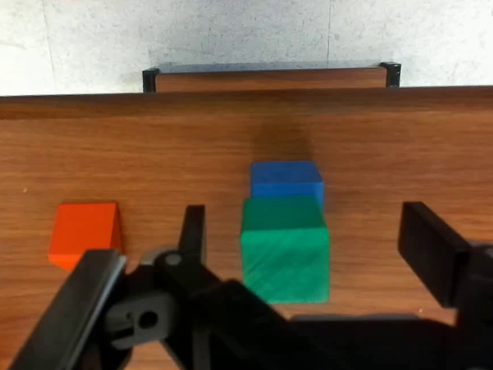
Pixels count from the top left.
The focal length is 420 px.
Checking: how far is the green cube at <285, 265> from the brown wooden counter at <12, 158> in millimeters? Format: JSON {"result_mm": 145}
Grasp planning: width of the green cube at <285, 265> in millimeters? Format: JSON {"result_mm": 31}
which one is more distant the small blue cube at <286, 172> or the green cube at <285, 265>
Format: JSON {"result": "small blue cube"}
